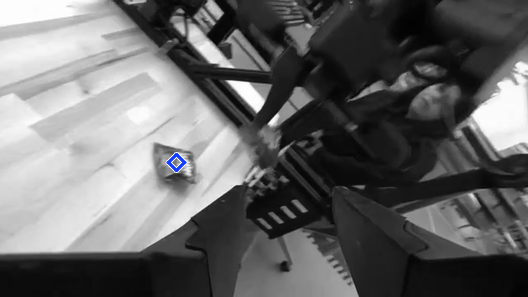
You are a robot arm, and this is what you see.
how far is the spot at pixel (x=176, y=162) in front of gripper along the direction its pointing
roughly 300 mm
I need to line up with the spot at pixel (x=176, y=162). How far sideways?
156 mm left
